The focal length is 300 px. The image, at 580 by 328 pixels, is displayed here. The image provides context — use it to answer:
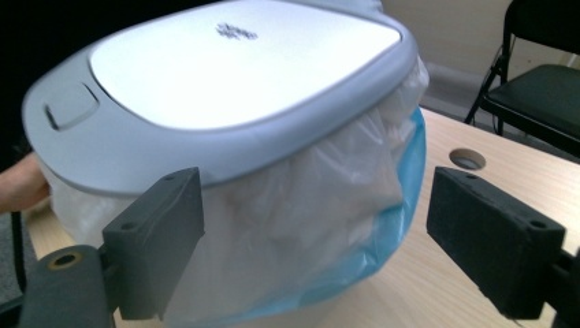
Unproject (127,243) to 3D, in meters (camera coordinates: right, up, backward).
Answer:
(-0.034, -0.017, -0.062)

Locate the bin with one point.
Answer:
[226, 62]

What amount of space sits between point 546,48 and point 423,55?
52.2cm

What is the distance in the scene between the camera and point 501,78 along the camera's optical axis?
1027 millimetres

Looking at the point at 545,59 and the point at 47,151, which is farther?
the point at 545,59

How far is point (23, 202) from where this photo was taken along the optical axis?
0.392 m

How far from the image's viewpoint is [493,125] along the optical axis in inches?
54.22

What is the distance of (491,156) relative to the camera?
443mm

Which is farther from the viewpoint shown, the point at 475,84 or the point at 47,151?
the point at 475,84

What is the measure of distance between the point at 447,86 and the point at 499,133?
1.139ft

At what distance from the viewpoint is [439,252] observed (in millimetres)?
341

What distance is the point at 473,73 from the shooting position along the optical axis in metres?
1.405

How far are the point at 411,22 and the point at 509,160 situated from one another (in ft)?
4.412

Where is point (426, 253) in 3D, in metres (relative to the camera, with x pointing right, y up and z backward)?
(0.158, -0.104, -0.342)

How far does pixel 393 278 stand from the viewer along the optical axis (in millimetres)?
324

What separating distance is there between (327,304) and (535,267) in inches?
10.90

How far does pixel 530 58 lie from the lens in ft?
3.933

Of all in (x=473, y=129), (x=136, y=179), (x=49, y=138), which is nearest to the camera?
(x=136, y=179)
